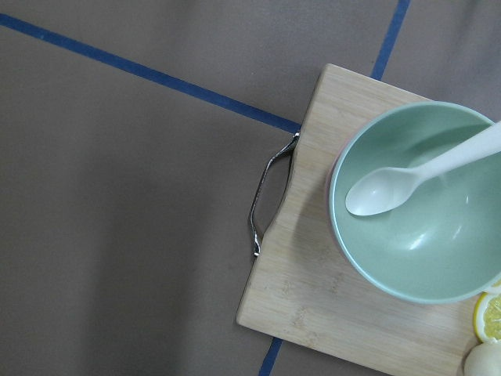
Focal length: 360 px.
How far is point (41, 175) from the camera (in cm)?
31.5
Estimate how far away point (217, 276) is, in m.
0.322
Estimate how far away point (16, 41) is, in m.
0.312
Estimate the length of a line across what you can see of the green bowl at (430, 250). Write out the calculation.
Physical span ≈ 13.2 cm
Opposite edges: (414, 103), (414, 301)
Span in pixels = 301 - 103 = 198 px
